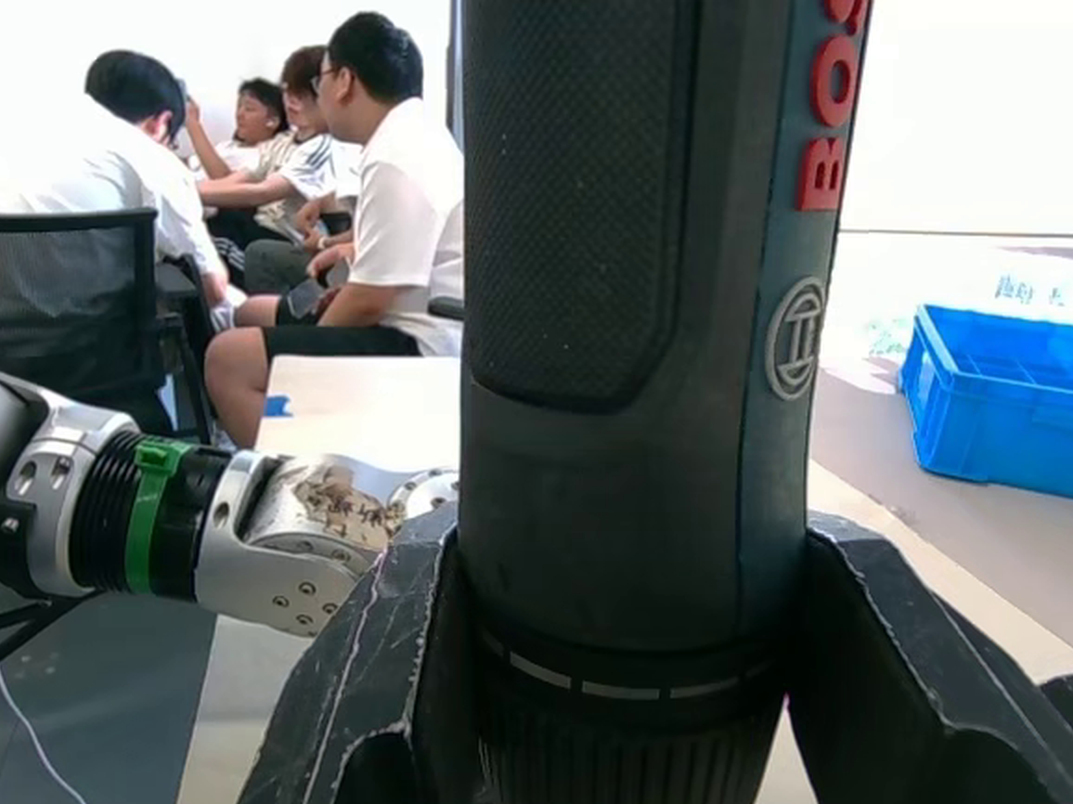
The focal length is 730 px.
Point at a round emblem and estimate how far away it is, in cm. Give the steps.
Pixel: (791, 338)
Edges: (786, 400), (801, 280)
Size in the image = sqrt((801 - 786)^2 + (400 - 280)^2) = 121 px
Physical size ≈ 1.1 cm
Distance from the camera = focal length * physical size / size in the image = 730 * 1.1 / 121 = 6.6 cm
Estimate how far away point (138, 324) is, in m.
1.246
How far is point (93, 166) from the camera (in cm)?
133.2
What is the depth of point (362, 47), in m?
1.385
